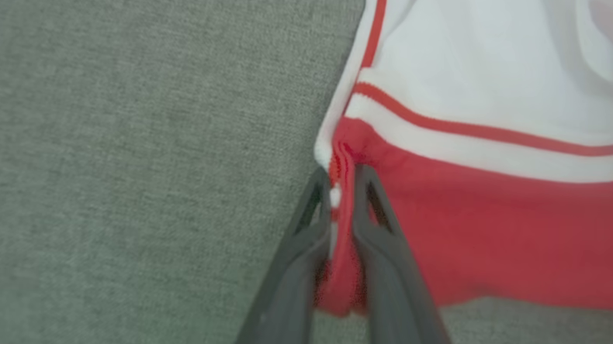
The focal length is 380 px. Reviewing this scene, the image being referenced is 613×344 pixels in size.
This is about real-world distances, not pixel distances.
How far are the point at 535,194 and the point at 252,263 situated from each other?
3.85 inches

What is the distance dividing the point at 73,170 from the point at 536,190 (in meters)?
0.148

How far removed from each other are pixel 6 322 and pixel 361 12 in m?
0.147

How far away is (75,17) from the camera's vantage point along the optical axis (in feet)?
0.404

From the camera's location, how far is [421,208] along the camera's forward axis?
0.122 meters

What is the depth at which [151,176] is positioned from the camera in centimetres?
11.5

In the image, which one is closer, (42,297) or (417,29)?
(42,297)

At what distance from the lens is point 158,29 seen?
0.413 feet

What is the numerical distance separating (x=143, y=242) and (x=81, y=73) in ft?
0.184

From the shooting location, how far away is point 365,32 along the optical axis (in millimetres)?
133

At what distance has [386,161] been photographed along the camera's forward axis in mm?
118

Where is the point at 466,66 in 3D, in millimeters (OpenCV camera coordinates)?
(58, -38, 130)

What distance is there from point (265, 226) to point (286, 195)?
0.45 inches

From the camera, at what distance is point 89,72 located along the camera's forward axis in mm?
120

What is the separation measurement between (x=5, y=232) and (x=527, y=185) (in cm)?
16.1

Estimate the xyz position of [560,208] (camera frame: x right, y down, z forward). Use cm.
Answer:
(9.1, 1.3, 12.5)

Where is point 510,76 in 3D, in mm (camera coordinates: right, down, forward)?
(75, -35, 130)

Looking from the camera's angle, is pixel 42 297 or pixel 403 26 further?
pixel 403 26

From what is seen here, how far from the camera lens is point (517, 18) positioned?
0.448 ft

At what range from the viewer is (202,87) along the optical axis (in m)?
0.123
